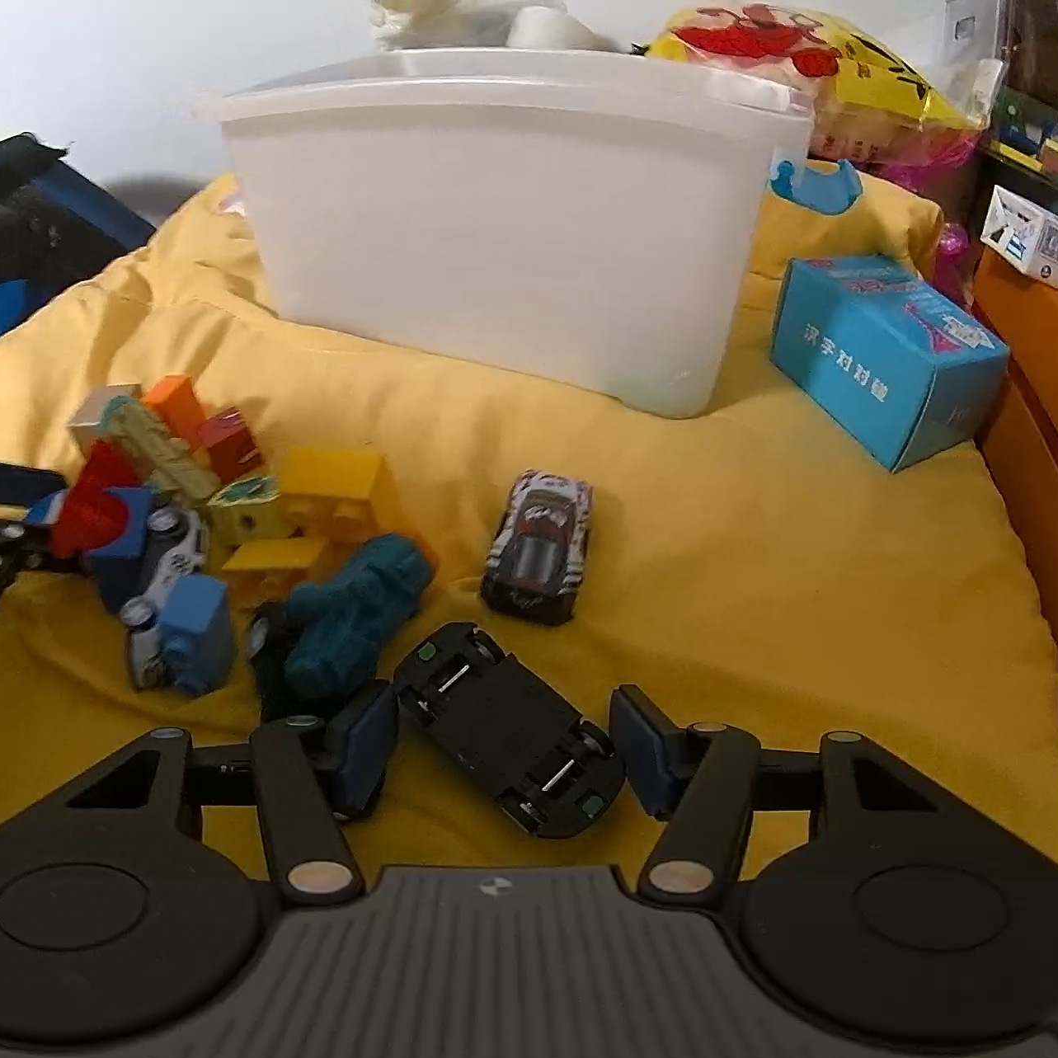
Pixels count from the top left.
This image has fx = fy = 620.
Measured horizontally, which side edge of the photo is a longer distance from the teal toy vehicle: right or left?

right

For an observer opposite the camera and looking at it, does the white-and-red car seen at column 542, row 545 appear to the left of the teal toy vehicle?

yes

